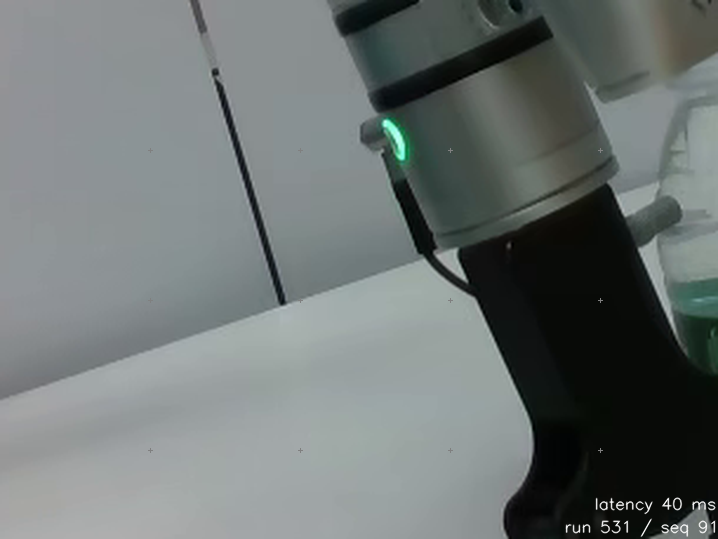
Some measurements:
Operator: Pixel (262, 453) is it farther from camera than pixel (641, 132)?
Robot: No.
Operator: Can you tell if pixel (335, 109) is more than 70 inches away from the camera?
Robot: No.
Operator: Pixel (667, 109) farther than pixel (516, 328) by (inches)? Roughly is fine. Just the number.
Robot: 22
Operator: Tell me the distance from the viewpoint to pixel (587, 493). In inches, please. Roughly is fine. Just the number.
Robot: 15
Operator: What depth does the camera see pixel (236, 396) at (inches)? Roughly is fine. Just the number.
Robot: 30
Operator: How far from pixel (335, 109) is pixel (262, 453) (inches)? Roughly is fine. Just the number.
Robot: 11
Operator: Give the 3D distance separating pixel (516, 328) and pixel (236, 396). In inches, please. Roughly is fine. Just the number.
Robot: 16
